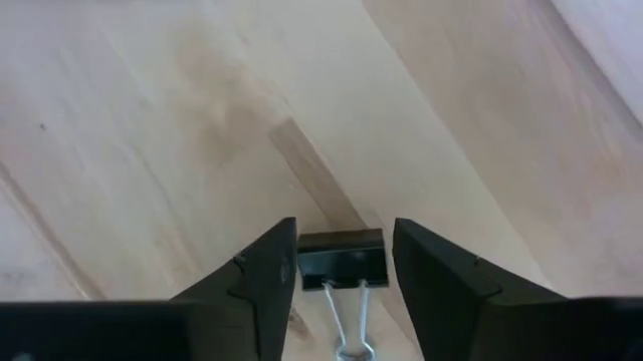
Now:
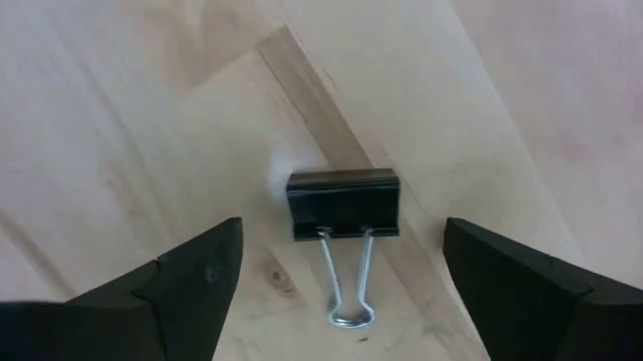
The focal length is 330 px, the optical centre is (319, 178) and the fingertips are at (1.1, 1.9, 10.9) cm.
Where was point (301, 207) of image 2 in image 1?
[309, 262]
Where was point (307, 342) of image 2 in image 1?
out of view
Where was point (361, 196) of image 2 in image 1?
[355, 254]
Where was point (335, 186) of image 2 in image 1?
[334, 247]
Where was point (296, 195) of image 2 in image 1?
[305, 254]
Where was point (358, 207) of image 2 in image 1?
[354, 263]
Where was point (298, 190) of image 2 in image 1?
[306, 251]
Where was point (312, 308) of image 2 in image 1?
[323, 347]
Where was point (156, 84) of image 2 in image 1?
[195, 168]
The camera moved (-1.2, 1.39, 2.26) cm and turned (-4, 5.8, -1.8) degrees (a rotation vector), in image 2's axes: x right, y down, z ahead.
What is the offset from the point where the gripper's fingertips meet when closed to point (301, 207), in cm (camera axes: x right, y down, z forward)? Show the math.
Match in image 1: (309, 262)
Lens distortion: small
Without the rotation = (309, 262) rotated by (4, -5.8, 1.8) degrees = (273, 238)
Shift in y = 238 - 207 = 31 px
Pixels from centre = 238 - 178 = 60 px
Depth = (focal length · move down - pixels from centre · move ahead) / shift = (330 · 1.39 - 60 · 2.26) / 31 = (458.7 - 135.6) / 31 = 323.1 / 31 = 10.4 cm
Right of the camera = (x - centre x) · depth / focal length = (301 - 319) · 10.4 / 330 = -0.6 cm
Down from the camera = (y - centre y) · depth / focal length = (207 - 178) · 10.4 / 330 = 0.9 cm
From the fingertips = (right, down, depth) - fingertips = (-0.6, 0.9, 10.4) - (1.1, 1.9, 10.9) = (-1.7, -1.0, -0.5) cm
Would the fingertips close on that exact spot? maybe
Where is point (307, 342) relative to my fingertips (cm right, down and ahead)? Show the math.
Match in image 1: out of view, so can't triangulate
Estimated depth ≈ 11.6 cm
Right of the camera = (x - centre x) · depth / focal length = (307 - 319) · 11.6 / 330 = -0.4 cm
Down from the camera = (y - centre y) · depth / focal length = (342 - 178) · 11.6 / 330 = 5.8 cm
From the fingertips = (right, down, depth) - fingertips = (-0.4, 5.8, 11.6) - (1.1, 1.9, 10.9) = (-1.5, 3.9, 0.7) cm
Would the fingertips close on that exact spot? no
